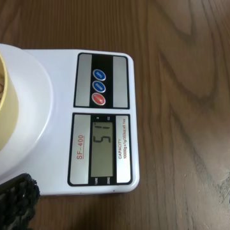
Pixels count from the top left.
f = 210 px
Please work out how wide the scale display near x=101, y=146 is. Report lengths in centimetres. 2.0 cm
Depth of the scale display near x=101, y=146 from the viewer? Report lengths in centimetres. 19.3 cm
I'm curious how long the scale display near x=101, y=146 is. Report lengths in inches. 2.0 in
